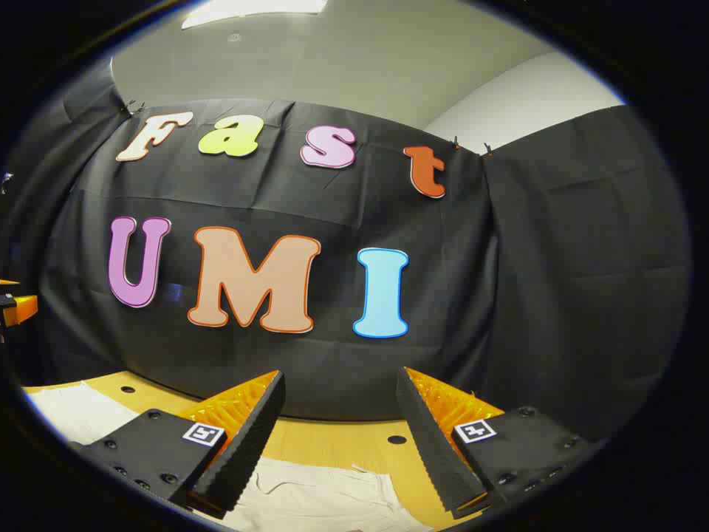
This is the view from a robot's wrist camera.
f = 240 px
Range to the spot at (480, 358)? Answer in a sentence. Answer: From the viewpoint of this photo, the spot at (480, 358) is 71.2 cm away.
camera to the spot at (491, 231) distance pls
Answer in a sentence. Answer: The camera is separated from the spot at (491, 231) by 83.3 cm.
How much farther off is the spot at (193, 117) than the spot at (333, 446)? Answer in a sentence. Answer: The depth offset of the spot at (193, 117) relative to the spot at (333, 446) is 11.7 cm.
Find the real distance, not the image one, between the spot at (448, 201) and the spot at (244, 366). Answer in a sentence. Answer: The 3D distance between the spot at (448, 201) and the spot at (244, 366) comes to 91.5 cm.
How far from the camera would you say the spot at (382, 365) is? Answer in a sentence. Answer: The camera sees the spot at (382, 365) at a depth of 62.2 cm.
